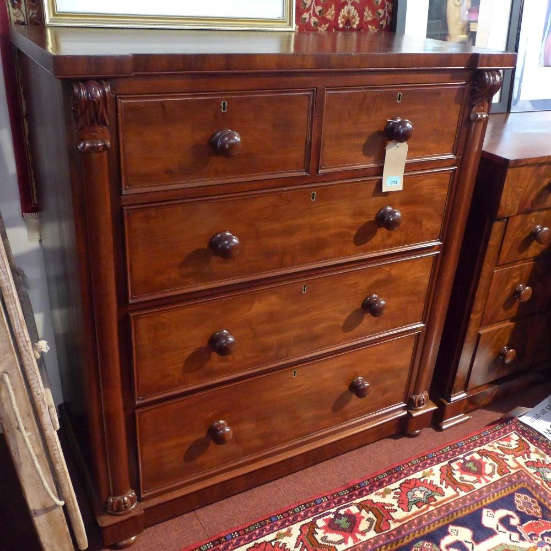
Prompt: Quick one: is the paper auction tag at pixel [394, 166] under 0.03 m wide?
Response: no

Prompt: Actual length of the turned column at pixel [104, 279], please.
Response: roughly 0.94 m

Prompt: How long is the paper auction tag at pixel [394, 166] in reality?
Response: roughly 0.12 m

Prompt: Hey, how wide's the mahogany chest of drawers at pixel [243, 247]?
Response: roughly 1.31 m

